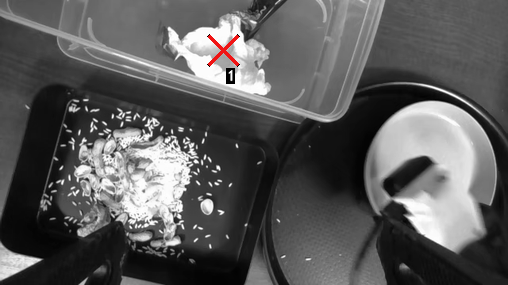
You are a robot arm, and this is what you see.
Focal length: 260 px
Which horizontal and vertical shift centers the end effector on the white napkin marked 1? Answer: Move 3.2 cm to the left and 4.1 cm up to align with the white napkin marked 1.
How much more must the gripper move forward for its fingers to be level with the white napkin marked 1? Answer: Looks like 21.0 cm.
